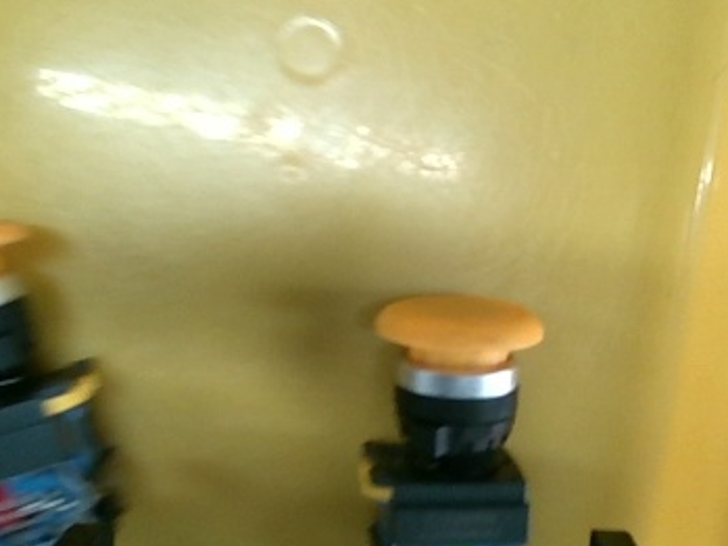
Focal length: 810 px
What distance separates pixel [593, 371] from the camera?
21.3cm.
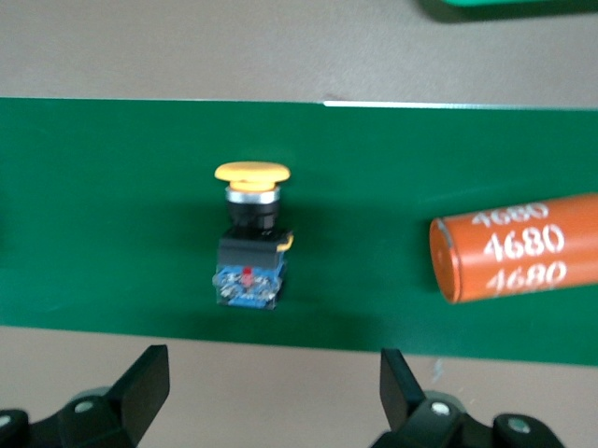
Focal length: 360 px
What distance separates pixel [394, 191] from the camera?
20.3cm.
